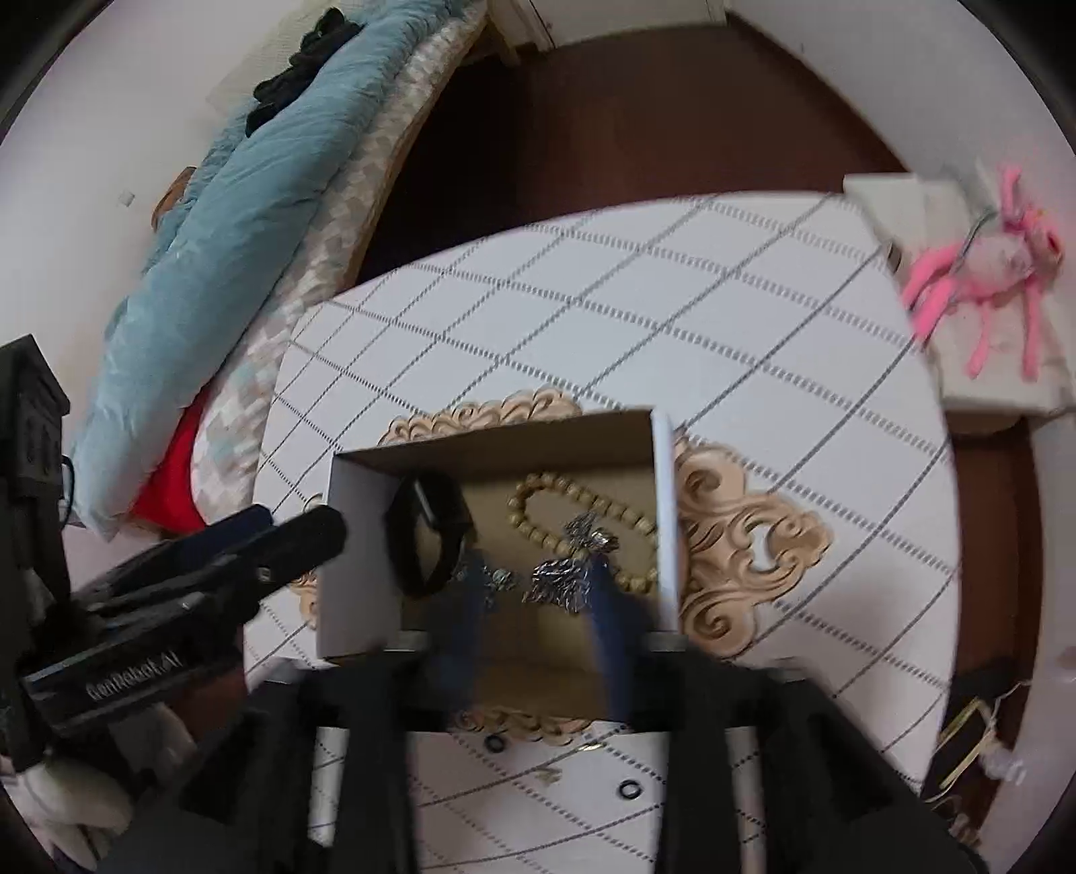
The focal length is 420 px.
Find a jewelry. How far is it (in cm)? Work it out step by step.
Pixel: (569, 547)
Edges: (565, 559), (596, 494)
Apparent size = sqrt((596 - 565)**2 + (559 - 494)**2) = 72 px
Actual size ~ 3.9 cm
Depth = focal length * actual size / apparent size = 420 * 3.9 / 72 = 22.8 cm
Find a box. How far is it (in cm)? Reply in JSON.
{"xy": [536, 665], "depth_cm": 21.2}
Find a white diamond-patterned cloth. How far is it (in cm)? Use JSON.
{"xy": [752, 316], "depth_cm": 21.3}
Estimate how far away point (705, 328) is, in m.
0.22
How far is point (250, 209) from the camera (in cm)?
34.8
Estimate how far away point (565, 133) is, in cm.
96.9
